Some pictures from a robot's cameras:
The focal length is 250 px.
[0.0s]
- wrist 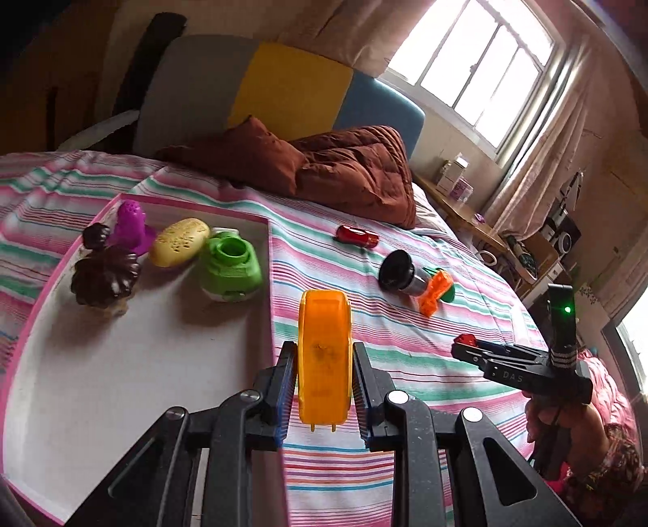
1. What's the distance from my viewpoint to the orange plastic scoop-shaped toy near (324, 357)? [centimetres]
10.7 centimeters
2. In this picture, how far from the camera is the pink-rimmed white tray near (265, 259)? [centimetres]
22.4 centimeters
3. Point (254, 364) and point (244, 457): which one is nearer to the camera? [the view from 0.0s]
point (244, 457)
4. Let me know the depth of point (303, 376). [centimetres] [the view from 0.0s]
10.6 centimeters
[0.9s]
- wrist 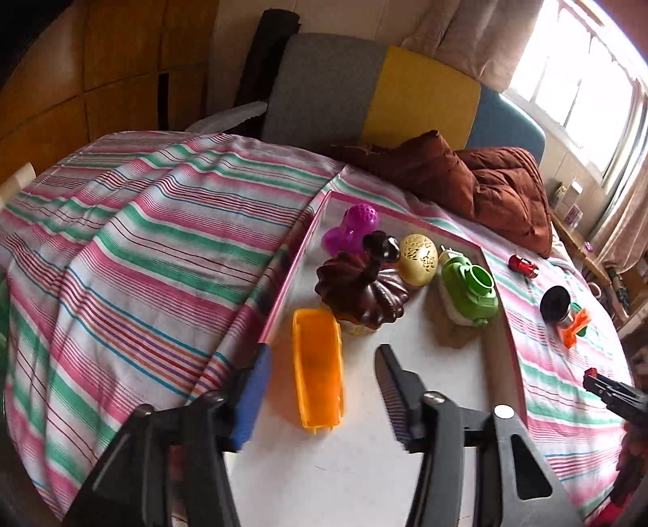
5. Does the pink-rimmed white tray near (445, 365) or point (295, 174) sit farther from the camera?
point (295, 174)
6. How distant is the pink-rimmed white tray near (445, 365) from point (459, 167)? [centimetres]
31.4 centimeters
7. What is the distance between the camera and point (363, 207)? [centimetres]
20.7 centimeters
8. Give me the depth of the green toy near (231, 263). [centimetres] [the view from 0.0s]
18.5 centimeters
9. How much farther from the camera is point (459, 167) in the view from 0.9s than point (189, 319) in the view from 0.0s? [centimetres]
14.3 centimeters
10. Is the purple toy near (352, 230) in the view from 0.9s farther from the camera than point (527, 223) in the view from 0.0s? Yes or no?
no
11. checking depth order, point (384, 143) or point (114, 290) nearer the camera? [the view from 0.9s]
point (114, 290)
